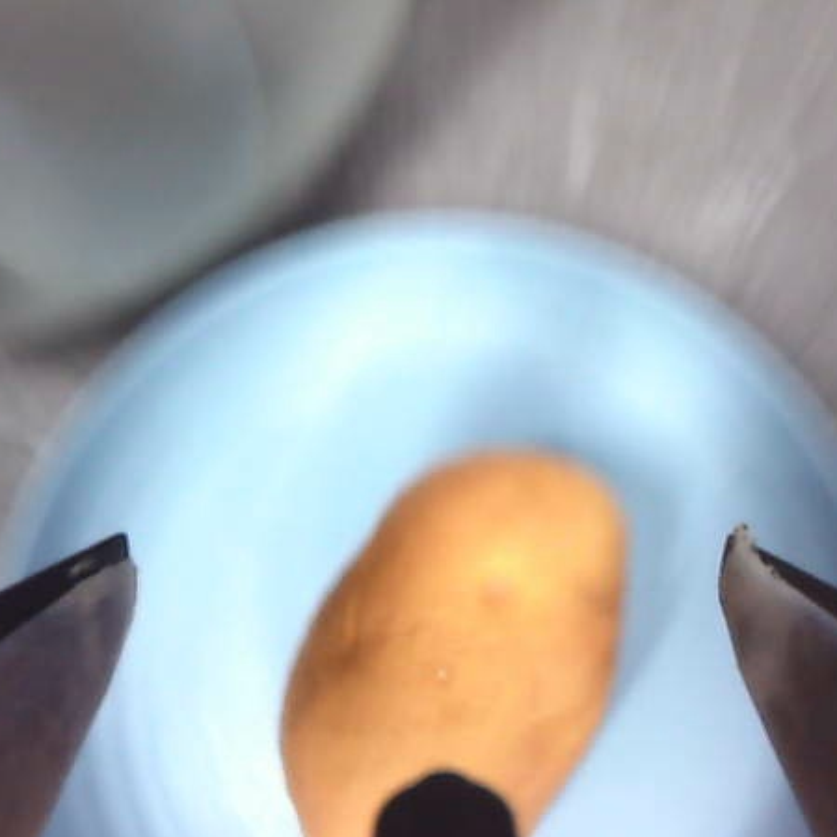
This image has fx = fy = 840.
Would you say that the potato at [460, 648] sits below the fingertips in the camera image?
yes
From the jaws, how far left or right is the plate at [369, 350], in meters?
0.016 meters to the left
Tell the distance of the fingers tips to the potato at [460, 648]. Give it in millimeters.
24 millimeters
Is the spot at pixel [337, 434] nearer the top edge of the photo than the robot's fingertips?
yes
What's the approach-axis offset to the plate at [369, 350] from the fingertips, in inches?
3.6 inches
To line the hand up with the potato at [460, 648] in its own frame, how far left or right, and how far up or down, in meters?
0.005 meters to the right, then 0.022 meters down
